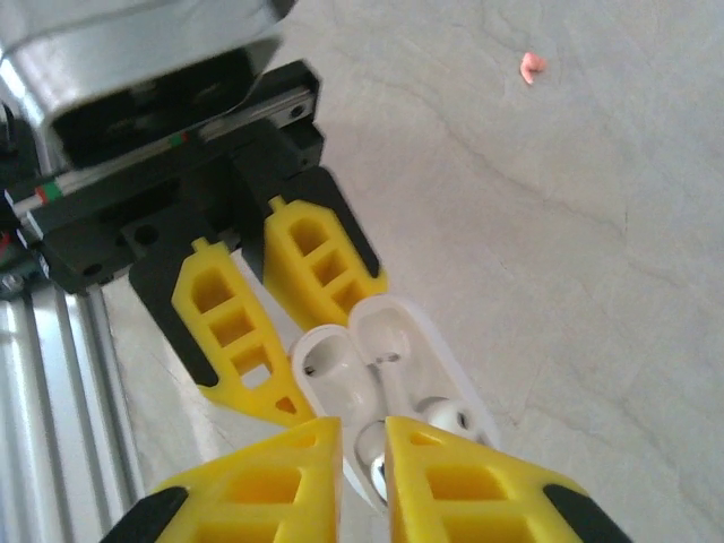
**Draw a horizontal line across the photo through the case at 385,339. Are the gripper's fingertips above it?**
No.

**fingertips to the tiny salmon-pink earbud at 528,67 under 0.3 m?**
No.

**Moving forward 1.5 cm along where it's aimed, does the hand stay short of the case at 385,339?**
Yes.

